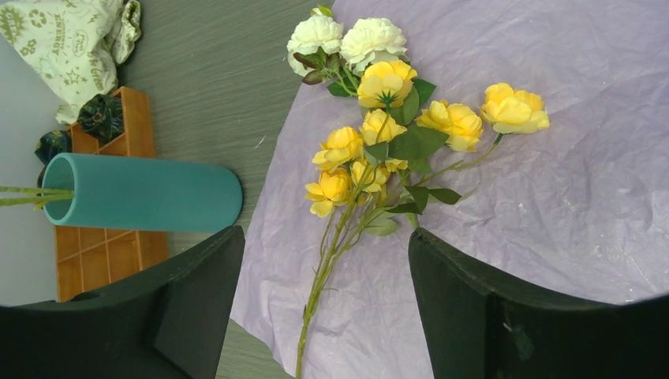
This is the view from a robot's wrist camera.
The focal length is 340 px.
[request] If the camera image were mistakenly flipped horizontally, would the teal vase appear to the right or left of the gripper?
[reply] right
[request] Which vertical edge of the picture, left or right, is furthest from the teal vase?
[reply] right
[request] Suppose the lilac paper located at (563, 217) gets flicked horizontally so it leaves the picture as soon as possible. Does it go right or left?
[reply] right
